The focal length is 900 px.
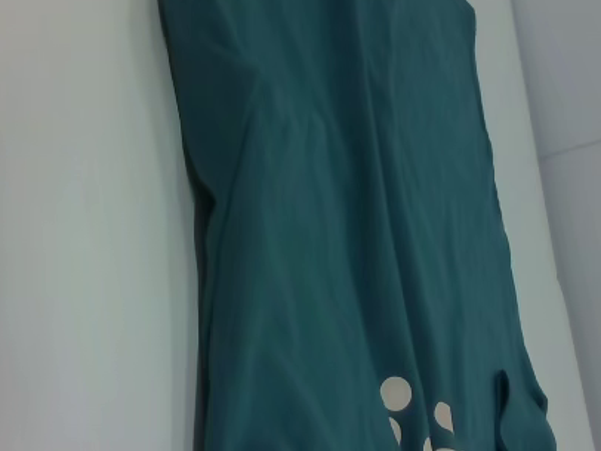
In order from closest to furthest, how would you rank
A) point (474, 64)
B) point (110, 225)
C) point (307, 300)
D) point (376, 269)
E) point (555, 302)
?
1. point (110, 225)
2. point (307, 300)
3. point (376, 269)
4. point (474, 64)
5. point (555, 302)

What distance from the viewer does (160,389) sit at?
0.682 ft

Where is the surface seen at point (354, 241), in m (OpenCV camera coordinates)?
(0.021, 0.006, 0.358)

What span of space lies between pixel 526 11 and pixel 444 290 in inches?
32.51

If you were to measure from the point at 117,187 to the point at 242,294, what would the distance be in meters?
0.047

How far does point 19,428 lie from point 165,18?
141 mm

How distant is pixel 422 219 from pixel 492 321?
0.460 feet

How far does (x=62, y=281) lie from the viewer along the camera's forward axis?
0.184m

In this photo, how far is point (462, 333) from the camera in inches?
19.55

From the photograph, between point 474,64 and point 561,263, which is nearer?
point 474,64

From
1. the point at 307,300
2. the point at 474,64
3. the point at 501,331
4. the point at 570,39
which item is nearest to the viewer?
the point at 307,300

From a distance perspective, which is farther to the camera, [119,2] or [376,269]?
[376,269]

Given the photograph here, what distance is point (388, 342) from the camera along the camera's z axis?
0.354 metres

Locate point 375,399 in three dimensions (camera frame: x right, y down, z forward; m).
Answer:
(0.027, 0.063, 0.324)

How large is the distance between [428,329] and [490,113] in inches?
18.09

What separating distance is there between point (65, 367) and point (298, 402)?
3.17 inches

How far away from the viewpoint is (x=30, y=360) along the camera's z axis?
169mm

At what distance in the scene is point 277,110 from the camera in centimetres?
28.6

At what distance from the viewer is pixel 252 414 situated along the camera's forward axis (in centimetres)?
22.9

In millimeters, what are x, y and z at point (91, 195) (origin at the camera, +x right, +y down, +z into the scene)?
(-47, -7, 202)

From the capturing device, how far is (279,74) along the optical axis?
322 mm

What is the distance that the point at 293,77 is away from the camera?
1.114 feet
